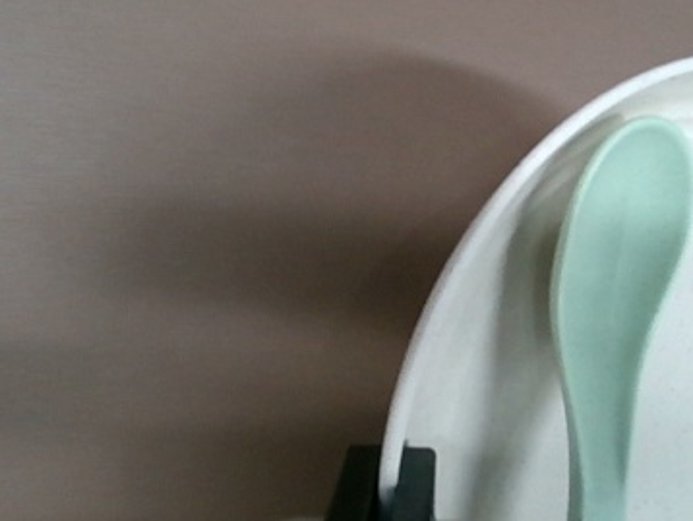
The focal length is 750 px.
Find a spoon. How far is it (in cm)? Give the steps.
Location: (630, 214)
Endpoints: (569, 497), (648, 116)
Size in the image = sqrt((648 - 569)**2 + (497 - 116)**2) = 389 px
Real size ~ 8.9 cm
Depth = focal length * real size / size in the image = 750 * 8.9 / 389 = 17.2 cm
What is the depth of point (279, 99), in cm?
23.1
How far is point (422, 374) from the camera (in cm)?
15.5
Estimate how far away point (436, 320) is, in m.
0.15
